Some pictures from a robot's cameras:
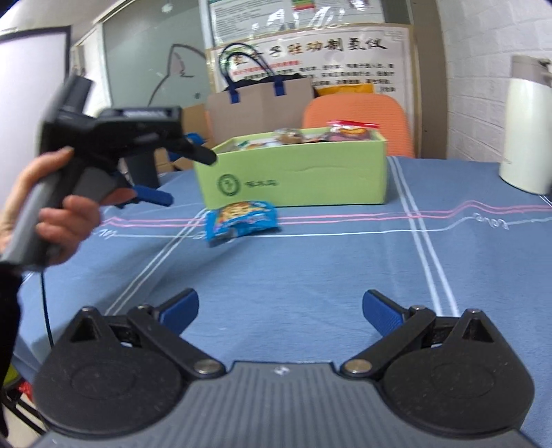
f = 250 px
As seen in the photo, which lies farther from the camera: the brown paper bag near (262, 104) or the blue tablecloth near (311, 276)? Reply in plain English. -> The brown paper bag is the more distant one.
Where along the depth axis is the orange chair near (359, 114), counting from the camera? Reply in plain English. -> Maybe 750 millimeters.
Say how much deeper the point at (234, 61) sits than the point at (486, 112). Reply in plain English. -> Looks like 459 millimeters.
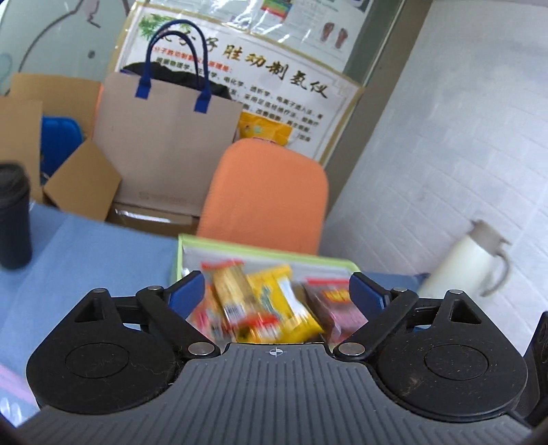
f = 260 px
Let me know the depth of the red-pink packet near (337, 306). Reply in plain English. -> Estimated at 296 millimeters.
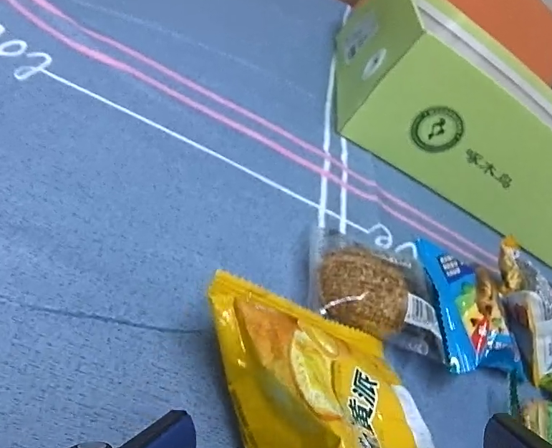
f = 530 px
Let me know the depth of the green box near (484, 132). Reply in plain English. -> Estimated at 332 millimeters.
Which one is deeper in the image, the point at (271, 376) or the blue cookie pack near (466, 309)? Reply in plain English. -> That would be the blue cookie pack near (466, 309).
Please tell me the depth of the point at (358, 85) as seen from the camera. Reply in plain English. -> About 349 millimeters.
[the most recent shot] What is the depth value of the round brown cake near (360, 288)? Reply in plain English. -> It's about 224 millimeters away.
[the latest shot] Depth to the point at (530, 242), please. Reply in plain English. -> Somewhere near 393 millimeters.
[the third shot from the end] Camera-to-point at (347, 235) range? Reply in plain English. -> Approximately 295 millimeters.
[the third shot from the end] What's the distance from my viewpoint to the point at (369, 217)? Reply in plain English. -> It's 324 millimeters away.
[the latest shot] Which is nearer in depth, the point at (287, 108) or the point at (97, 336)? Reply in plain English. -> Going with the point at (97, 336).
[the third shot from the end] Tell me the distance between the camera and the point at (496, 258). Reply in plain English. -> Approximately 205 millimeters.
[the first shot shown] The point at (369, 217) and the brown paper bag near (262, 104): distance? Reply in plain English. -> 762 millimeters or so.
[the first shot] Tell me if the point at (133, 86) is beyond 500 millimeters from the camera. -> yes
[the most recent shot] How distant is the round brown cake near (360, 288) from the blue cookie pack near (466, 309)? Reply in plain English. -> Close to 59 millimeters.
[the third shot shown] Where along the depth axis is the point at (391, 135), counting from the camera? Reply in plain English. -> The point at (391, 135) sits about 340 millimeters away.
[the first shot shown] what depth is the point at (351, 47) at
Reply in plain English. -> Estimated at 887 millimeters.
